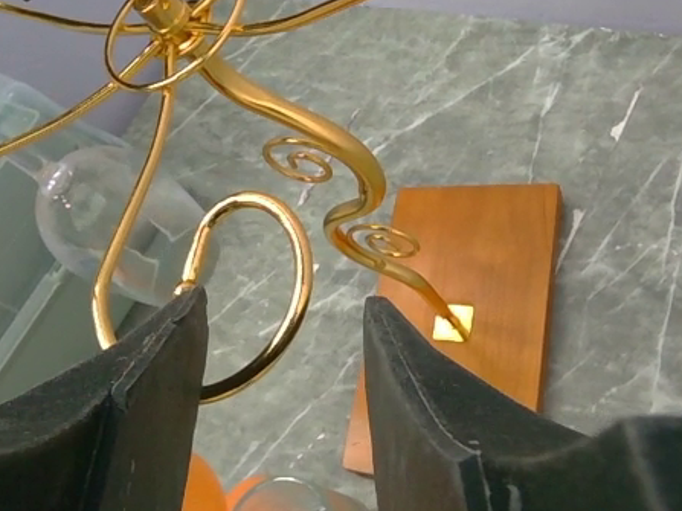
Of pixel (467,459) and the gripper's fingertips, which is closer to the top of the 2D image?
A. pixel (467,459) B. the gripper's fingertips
B.
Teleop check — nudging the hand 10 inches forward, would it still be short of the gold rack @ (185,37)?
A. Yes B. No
B.
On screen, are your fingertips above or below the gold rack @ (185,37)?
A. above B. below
B.
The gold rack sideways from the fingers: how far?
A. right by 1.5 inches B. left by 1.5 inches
B.
